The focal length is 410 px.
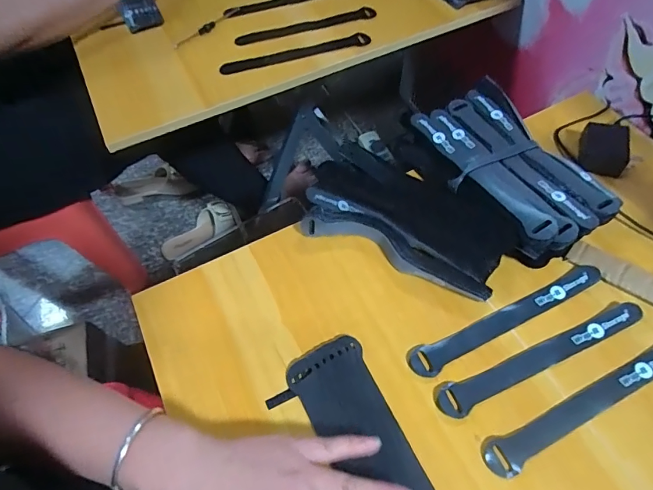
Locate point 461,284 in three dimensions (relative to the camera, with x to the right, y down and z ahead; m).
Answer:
(0.128, 0.037, 0.393)

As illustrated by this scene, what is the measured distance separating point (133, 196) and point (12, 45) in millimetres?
642

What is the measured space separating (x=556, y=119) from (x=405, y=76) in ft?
2.804

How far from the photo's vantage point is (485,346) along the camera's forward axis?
372 millimetres

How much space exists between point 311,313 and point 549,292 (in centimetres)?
23.0

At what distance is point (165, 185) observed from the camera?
1147 mm

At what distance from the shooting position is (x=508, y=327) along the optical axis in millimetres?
382

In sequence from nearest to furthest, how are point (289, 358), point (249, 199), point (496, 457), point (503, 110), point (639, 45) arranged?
point (496, 457) < point (289, 358) < point (503, 110) < point (639, 45) < point (249, 199)

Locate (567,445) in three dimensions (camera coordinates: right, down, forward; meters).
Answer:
(0.190, 0.158, 0.327)

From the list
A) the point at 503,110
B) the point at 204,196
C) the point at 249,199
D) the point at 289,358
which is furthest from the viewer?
the point at 204,196

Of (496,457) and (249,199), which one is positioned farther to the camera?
(249,199)

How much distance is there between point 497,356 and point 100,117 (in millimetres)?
593

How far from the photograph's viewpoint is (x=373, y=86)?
1.346m

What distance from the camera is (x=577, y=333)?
379 mm

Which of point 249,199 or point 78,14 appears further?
point 249,199

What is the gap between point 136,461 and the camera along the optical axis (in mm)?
277

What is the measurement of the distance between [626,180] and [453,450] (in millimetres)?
385

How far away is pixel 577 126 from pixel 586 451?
402 mm

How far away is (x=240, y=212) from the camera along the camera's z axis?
1016 mm

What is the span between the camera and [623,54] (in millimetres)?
561

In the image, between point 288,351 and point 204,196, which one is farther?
point 204,196

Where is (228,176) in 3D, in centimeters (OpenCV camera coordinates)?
(-22.8, -15.9, 96.0)

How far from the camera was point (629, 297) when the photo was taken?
1.293 ft
